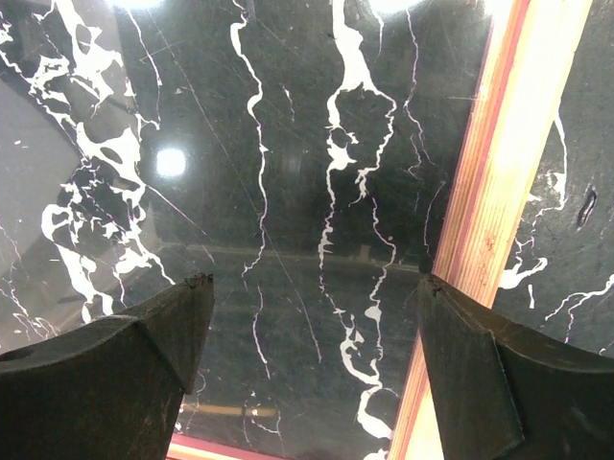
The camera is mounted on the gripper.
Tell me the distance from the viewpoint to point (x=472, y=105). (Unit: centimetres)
about 13.5 cm
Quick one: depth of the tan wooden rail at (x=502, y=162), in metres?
about 0.126 m
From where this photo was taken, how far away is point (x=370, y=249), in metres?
about 0.165 m
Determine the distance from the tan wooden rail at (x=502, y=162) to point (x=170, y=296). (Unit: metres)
about 0.107 m
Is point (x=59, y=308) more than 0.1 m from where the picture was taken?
yes
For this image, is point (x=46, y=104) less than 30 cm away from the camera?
yes
